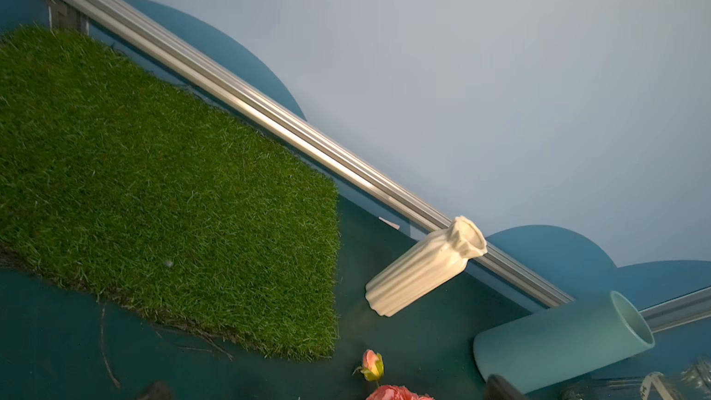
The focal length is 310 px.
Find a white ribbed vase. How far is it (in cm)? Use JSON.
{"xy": [435, 259], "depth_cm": 36.3}
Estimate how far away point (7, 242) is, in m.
0.27
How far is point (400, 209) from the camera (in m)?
0.51
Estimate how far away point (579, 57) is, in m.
0.39
